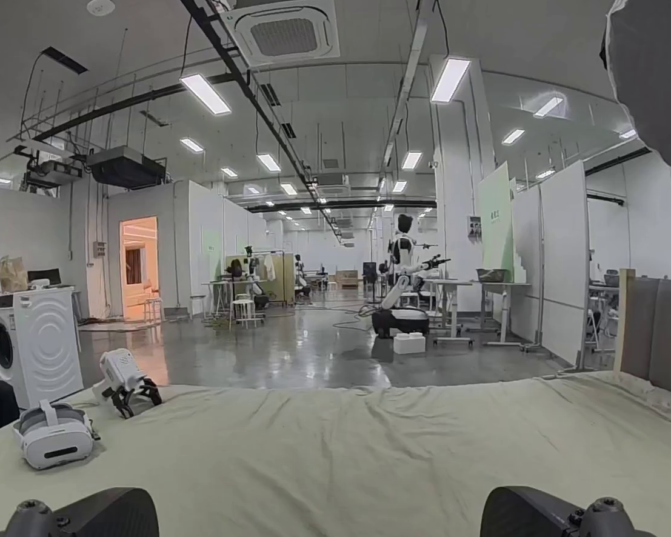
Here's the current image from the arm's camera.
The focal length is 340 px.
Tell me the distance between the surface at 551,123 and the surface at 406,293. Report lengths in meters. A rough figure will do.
Approximately 5.6 meters.

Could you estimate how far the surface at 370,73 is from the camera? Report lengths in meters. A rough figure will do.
Looks like 5.9 meters.

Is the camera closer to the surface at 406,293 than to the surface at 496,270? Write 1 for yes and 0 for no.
0

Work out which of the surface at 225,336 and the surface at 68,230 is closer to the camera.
The nearer one is the surface at 225,336.

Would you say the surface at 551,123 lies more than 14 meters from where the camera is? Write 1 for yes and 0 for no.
0

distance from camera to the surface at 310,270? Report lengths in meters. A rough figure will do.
Roughly 7.3 meters.

